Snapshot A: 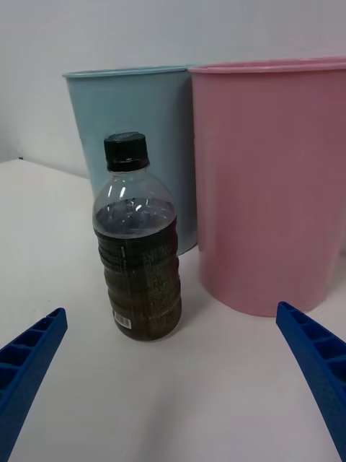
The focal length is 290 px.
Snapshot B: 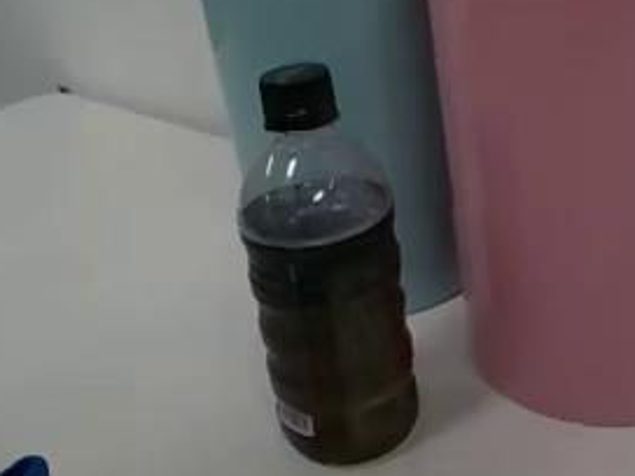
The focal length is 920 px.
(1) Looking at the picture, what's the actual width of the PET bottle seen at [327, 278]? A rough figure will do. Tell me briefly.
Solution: roughly 68 millimetres
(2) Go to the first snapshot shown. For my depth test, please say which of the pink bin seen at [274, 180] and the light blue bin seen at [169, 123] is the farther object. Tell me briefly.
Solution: The light blue bin is further away.
